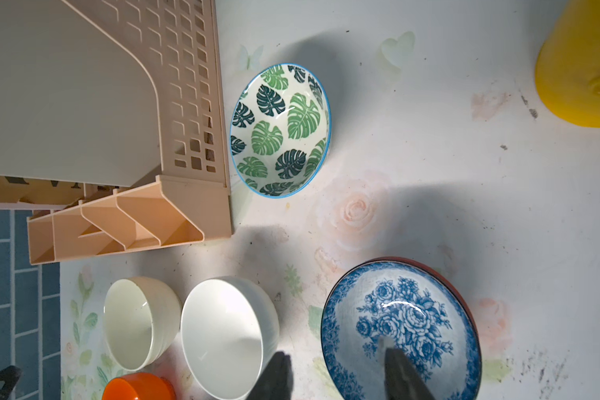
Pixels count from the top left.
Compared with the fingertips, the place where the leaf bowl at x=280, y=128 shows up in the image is higher.
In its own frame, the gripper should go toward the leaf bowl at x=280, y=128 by 6.2 centimeters to the left and 2.5 centimeters up.
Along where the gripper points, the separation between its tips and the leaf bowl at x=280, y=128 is 26.3 centimeters.
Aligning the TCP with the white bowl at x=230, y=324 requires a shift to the left.
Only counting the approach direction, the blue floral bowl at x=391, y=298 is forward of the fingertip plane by 12.2 centimeters.
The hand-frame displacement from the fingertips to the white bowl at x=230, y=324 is 12.7 centimeters to the left, 18.2 centimeters down and 17.4 centimeters forward.
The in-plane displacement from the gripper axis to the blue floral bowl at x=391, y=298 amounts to 5.4 centimeters to the right and 8.9 centimeters down.
